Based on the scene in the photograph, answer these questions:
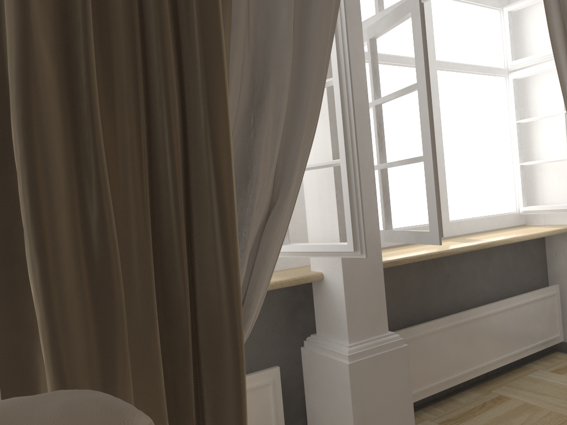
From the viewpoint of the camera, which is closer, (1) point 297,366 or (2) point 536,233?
(1) point 297,366

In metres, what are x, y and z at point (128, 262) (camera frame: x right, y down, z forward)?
(-0.31, 0.10, 0.98)

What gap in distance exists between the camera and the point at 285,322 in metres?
2.09

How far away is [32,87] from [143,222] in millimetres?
329

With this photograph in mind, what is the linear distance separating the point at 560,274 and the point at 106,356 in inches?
118

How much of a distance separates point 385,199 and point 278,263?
53cm

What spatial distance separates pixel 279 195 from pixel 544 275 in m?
2.54

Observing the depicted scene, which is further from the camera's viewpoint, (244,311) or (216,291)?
(244,311)

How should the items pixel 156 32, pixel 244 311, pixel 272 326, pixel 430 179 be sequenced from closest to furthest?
pixel 156 32 → pixel 244 311 → pixel 430 179 → pixel 272 326

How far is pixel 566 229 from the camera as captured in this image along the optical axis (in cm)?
283

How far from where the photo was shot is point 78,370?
2.74ft

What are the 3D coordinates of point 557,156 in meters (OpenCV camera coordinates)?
(1.69, -0.35, 3.03)

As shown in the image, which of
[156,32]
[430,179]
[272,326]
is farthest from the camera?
[272,326]

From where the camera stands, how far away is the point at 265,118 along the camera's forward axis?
121cm

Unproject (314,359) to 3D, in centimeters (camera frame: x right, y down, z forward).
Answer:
(12, 57, 191)

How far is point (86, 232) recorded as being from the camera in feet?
2.94

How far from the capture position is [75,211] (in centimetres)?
89

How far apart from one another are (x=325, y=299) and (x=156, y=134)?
108 cm

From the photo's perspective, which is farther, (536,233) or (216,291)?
(536,233)

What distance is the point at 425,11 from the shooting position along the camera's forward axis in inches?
109

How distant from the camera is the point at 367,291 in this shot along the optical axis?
6.09ft

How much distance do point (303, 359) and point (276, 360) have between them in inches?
5.4

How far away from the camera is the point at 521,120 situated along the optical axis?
3092 millimetres
